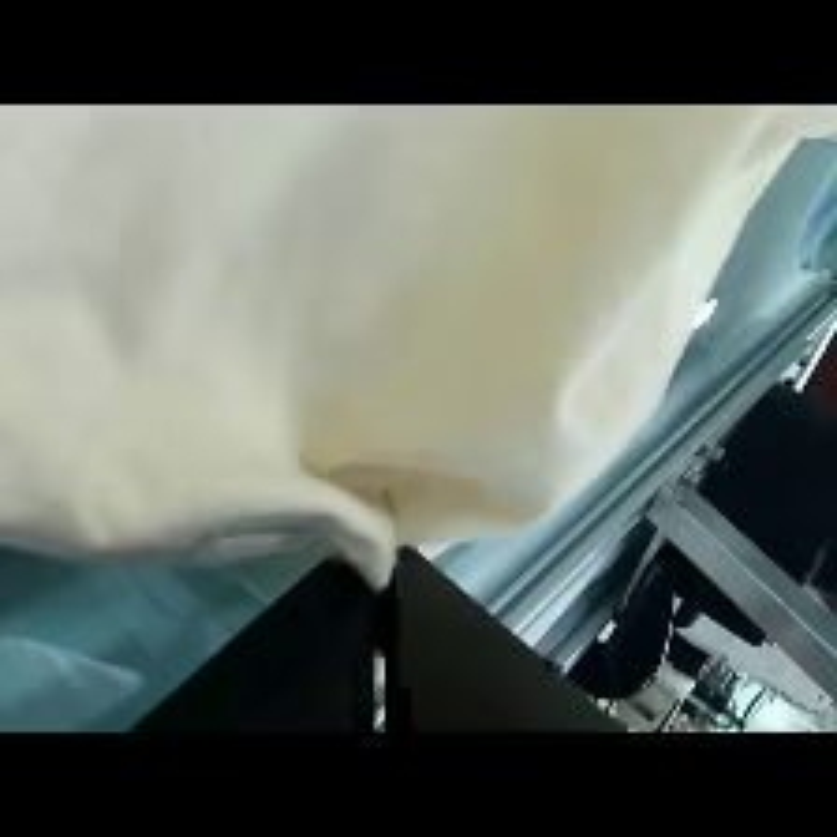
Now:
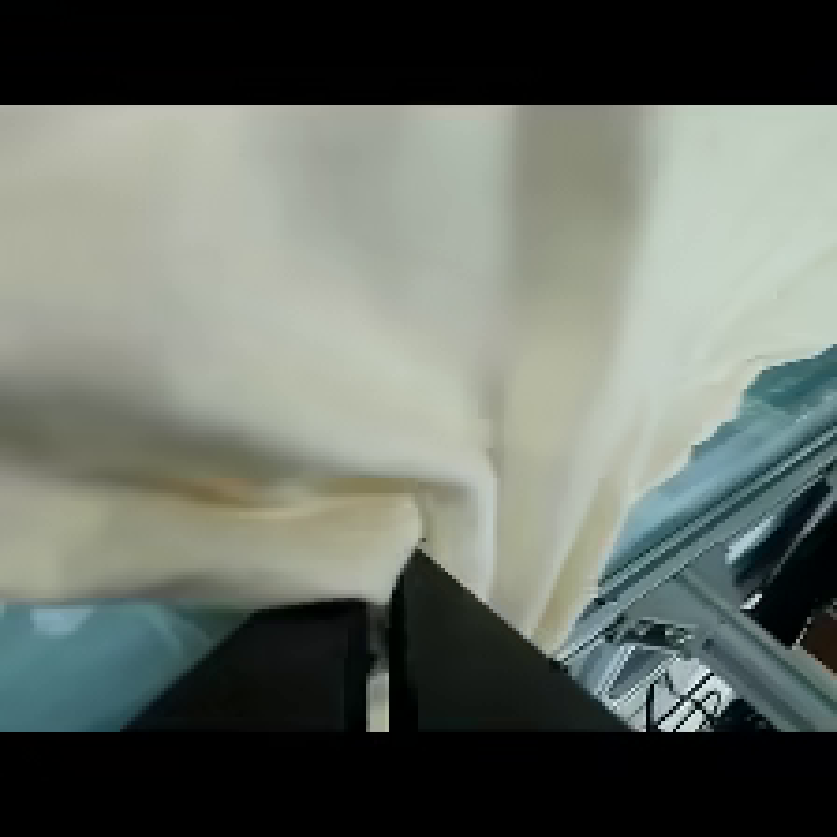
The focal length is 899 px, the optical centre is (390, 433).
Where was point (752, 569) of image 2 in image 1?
[592, 608]
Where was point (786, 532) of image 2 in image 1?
[628, 561]
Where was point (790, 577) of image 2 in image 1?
[638, 604]
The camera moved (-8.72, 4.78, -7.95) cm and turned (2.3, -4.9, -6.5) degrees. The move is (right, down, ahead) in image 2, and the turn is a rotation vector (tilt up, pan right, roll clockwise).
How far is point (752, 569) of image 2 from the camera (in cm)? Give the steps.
Same point in image 1: (592, 608)
Lens distortion: small
Without the rotation = (592, 608) rotated by (-2.3, 4.9, 6.5) degrees = (653, 677)
Disparity in y = 677 - 569 = 108 px
Pixels from centre = 677 - 433 = 244 px
Depth = (focal length * move down - pixels from centre * move ahead) / disparity = (899 * 4.78 - 244 * (-7.95)) / 108 = (4297.22 - (-1939.8)) / 108 = 6237.02 / 108 = 57.8 cm
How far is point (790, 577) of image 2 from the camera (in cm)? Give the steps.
Same point in image 1: (638, 604)
Lens distortion: small
Without the rotation = (638, 604) rotated by (-2.3, 4.9, 6.5) degrees = (701, 679)
Disparity in y = 679 - 577 = 102 px
Pixels from centre = 679 - 433 = 246 px
Depth = (focal length * move down - pixels from centre * move ahead) / disparity = (899 * 4.78 - 246 * (-7.95)) / 102 = (4297.22 - (-1955.7)) / 102 = 6252.92 / 102 = 61.3 cm
